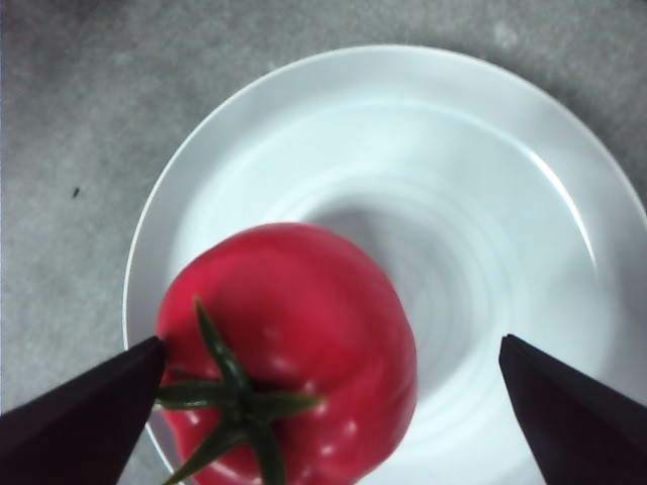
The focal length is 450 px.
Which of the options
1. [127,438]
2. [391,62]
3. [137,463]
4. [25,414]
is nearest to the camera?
[25,414]

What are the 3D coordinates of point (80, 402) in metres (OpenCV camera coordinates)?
(-0.049, 0.031, 0.088)

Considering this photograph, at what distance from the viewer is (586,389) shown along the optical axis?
0.09 metres

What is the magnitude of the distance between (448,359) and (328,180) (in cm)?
7.9

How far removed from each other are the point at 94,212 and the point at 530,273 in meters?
0.18

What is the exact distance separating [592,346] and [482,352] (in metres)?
0.04

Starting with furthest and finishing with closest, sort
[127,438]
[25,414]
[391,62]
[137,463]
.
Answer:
[137,463] → [391,62] → [127,438] → [25,414]

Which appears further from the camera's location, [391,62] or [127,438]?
[391,62]

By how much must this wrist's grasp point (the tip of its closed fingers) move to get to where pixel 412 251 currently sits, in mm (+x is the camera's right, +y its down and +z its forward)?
(29, -26, 44)

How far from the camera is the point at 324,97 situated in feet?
0.55

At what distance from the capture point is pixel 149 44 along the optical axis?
0.20m

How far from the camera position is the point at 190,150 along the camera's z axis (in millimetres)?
171

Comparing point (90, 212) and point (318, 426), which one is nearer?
point (318, 426)

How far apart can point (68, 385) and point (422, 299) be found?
4.47 inches

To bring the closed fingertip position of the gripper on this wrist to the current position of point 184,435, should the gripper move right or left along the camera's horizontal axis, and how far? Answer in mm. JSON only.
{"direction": "left", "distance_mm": 35}

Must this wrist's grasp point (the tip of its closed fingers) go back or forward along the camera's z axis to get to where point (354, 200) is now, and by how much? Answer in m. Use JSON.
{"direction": "forward", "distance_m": 0.048}

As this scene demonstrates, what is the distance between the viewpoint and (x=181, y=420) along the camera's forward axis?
0.11 m

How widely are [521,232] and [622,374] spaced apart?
0.05 meters

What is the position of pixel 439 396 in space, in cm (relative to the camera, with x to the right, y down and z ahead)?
(3.9, 5.6, 16.4)

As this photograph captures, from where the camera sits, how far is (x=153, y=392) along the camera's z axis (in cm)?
11.8

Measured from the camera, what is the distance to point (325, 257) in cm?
11.8

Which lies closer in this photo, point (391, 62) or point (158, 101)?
point (391, 62)

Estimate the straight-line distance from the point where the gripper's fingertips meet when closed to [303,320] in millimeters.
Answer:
21

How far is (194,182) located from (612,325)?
15.5cm

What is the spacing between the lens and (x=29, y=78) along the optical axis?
0.21 metres

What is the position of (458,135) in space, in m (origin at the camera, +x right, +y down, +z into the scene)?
(0.045, -0.037, 0.161)

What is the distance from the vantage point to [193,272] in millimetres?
121
